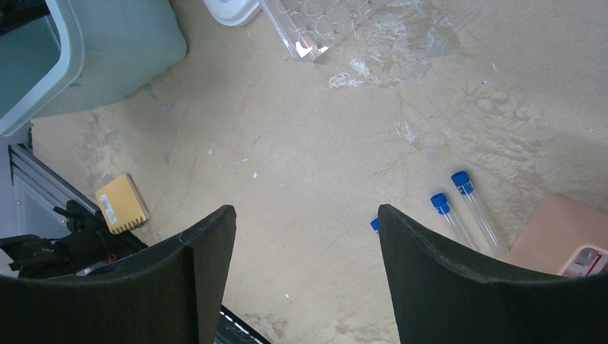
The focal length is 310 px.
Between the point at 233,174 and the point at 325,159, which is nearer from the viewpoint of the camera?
the point at 325,159

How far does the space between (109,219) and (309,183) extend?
389 millimetres

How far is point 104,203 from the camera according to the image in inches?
20.83

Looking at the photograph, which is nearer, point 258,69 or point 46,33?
point 258,69

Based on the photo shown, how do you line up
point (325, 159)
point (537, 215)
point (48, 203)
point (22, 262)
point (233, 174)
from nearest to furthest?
point (537, 215) < point (325, 159) < point (233, 174) < point (22, 262) < point (48, 203)

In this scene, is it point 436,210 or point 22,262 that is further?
point 22,262

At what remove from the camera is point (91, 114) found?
497 mm

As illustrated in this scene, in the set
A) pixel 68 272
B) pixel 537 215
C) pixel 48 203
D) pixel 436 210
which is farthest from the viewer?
pixel 48 203

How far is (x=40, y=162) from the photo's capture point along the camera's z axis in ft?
2.028

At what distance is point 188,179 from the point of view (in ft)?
1.423

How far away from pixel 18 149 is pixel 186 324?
0.779m

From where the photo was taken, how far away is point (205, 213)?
436mm

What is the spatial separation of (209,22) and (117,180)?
0.302m

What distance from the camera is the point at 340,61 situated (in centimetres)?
29.5

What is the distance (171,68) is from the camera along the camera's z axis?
0.393 metres

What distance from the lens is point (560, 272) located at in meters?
0.181

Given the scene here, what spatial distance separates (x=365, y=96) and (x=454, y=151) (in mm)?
94

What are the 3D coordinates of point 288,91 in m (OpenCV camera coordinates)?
(-0.016, -0.083, 0.328)

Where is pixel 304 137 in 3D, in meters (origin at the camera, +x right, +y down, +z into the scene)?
(0.001, -0.037, 0.334)

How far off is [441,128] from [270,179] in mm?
193

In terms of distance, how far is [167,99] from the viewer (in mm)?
410

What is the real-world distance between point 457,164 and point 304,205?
16.6cm

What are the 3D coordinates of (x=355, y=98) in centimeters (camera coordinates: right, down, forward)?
(4.9, -7.0, 29.8)
